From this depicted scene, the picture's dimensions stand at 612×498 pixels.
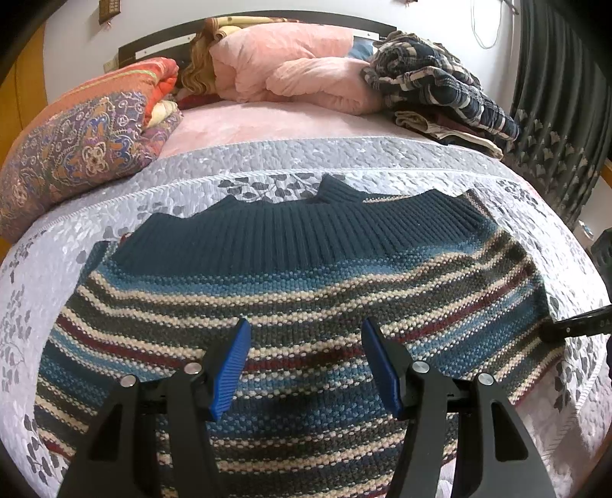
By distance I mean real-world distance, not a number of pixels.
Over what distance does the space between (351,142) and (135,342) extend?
49.2cm

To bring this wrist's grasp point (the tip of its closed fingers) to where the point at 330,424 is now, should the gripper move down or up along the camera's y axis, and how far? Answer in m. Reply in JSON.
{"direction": "down", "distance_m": 0.060}

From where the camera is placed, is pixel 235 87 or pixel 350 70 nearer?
pixel 350 70

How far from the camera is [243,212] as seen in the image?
22.8 centimetres

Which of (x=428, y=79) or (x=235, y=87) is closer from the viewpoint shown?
(x=428, y=79)

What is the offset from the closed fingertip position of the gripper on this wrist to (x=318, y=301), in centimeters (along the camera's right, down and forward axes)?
(0.9, -0.7, 3.0)

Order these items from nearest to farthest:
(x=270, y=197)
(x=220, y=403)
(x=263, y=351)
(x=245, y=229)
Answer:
(x=220, y=403) < (x=263, y=351) < (x=245, y=229) < (x=270, y=197)

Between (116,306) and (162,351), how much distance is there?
0.229 feet

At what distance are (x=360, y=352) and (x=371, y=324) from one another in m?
0.04

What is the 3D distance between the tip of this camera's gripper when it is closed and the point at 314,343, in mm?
20

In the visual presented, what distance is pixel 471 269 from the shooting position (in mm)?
178

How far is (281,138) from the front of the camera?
45.2cm

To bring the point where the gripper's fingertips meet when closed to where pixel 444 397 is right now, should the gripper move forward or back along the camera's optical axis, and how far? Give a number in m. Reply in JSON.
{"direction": "back", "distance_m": 0.074}

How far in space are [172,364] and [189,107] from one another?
1.09 meters

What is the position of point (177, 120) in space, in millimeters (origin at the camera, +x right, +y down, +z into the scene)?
(-395, -430, 548)

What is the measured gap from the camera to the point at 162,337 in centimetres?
13.6

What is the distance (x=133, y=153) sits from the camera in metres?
0.30

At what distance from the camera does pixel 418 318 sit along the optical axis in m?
0.15

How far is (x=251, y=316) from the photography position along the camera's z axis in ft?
0.50

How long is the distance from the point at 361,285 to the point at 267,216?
114mm

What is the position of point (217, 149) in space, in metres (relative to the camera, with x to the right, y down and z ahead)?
(-0.176, -0.221, 0.408)

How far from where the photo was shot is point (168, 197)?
0.30 m

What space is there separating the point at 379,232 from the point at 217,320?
0.16 meters

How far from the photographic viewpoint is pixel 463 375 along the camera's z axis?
0.13 metres

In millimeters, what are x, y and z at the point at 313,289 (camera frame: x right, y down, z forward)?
(5, 21, 167)

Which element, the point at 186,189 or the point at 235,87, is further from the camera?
the point at 235,87

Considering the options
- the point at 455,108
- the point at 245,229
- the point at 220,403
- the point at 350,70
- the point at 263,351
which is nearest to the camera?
the point at 220,403
